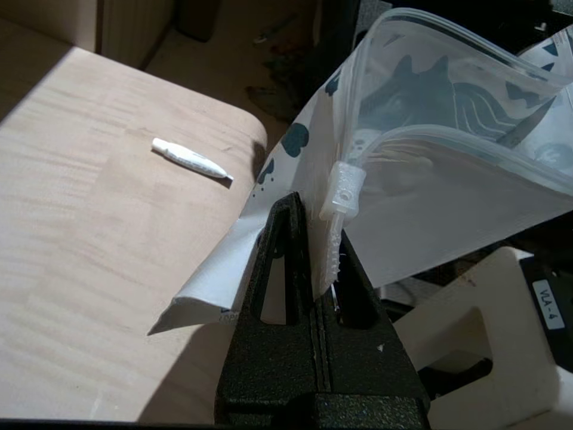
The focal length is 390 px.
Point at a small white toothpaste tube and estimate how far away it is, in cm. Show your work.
Position in the image: (175, 151)
Endpoints: (153, 141), (231, 180)
Apparent size = √((231 - 153)² + (180 - 141)²) = 87 px
True size ≈ 7.4 cm
Depth = focal length · true size / apparent size = 390 · 7.4 / 87 = 33.2 cm
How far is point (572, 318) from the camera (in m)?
0.28
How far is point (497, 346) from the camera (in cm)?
31.8
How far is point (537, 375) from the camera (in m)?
0.28
